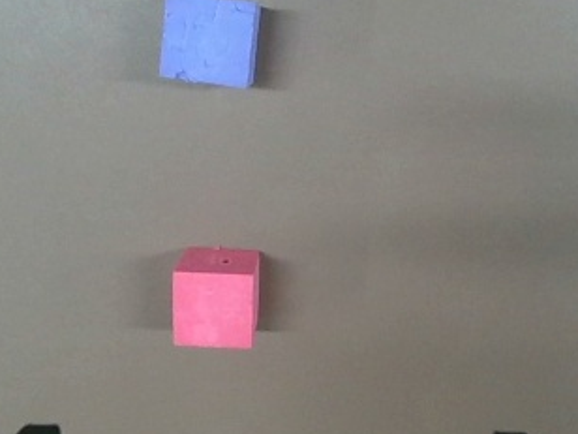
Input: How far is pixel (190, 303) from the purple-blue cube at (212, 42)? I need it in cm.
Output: 19.1
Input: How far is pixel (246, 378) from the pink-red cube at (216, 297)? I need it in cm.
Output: 11.2
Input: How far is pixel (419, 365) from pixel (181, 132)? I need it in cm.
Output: 27.7
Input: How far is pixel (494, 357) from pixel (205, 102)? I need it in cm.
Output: 32.1
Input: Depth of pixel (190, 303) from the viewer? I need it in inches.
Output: 21.5
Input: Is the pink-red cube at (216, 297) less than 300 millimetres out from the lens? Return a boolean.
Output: False
